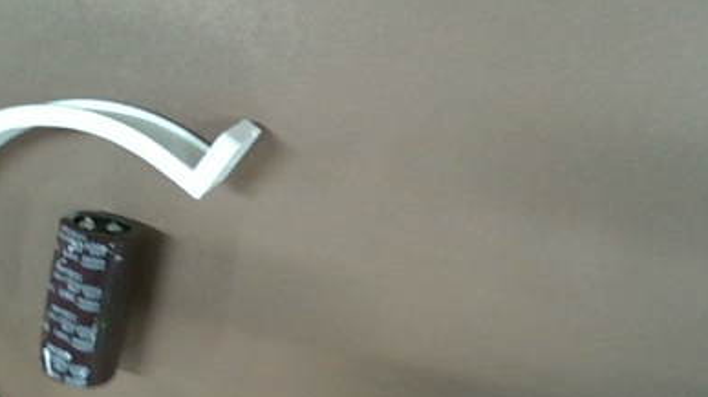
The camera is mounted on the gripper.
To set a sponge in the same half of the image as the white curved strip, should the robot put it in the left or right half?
Left.
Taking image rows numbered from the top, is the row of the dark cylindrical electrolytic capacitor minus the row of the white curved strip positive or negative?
Positive.
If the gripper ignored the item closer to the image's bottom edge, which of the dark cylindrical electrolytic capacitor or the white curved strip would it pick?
The white curved strip.
